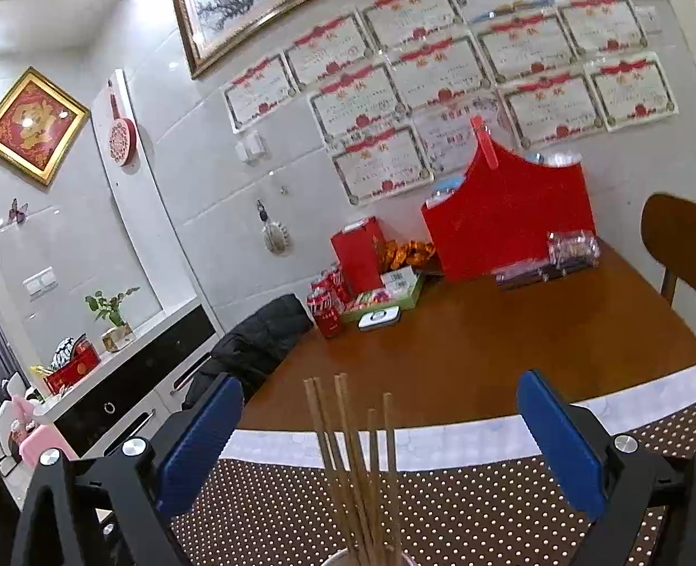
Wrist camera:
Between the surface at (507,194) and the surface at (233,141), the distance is 93.6 centimeters.
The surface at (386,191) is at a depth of 101.4 centimeters.
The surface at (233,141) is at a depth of 112.6 centimeters.
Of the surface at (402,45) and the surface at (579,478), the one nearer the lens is the surface at (579,478).
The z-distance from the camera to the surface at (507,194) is 70.2 centimeters.
